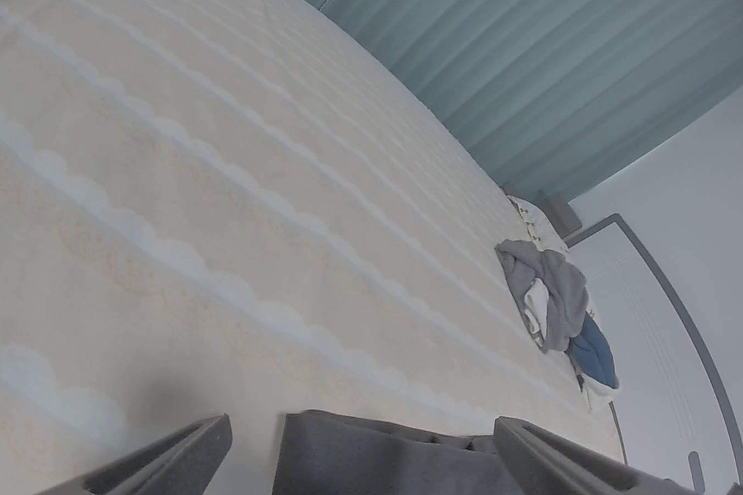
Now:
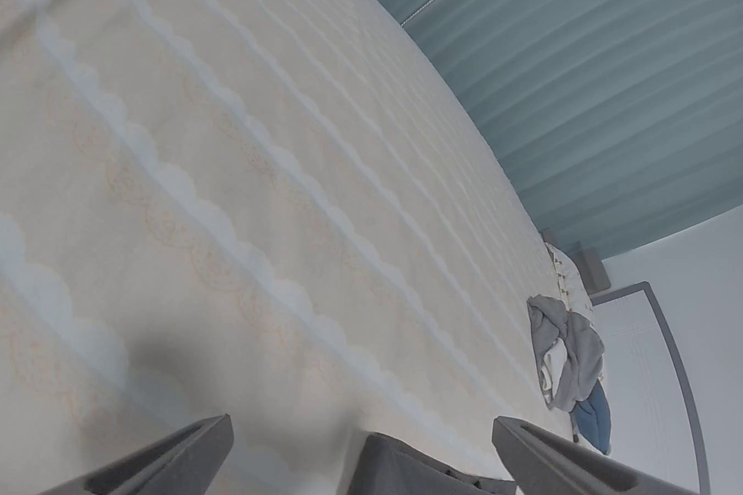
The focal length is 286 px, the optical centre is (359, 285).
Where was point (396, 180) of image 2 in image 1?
[310, 136]
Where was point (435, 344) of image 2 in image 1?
[381, 294]
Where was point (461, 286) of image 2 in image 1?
[407, 234]
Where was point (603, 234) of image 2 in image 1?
[563, 177]
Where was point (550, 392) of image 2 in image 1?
[540, 334]
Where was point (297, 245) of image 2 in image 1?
[184, 204]
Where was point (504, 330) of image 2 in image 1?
[471, 276]
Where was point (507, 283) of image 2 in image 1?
[466, 230]
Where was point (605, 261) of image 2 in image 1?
[571, 202]
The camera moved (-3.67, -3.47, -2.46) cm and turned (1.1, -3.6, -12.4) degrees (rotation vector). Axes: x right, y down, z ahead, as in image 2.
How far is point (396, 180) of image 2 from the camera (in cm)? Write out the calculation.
In image 1: (310, 136)
Lens distortion: too large to triangulate
Depth by eye ≈ 28.1 cm
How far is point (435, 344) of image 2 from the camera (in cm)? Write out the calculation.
In image 1: (381, 294)
Lens distortion: small
With the camera's turn undone = (381, 294) rotated by (-1.1, 3.6, 12.4) degrees = (396, 306)
Parallax in x = 396 - 435 = -39 px
Pixels from centre = 396 - 359 = 37 px
Depth = (focal length × move right - pixels from centre × move ahead) / parallax = (286 × (-3.67) - 37 × (-2.46)) / (-39) = (-1049.62 - (-91.02)) / (-39) = -958.6 / (-39) = 24.6 cm
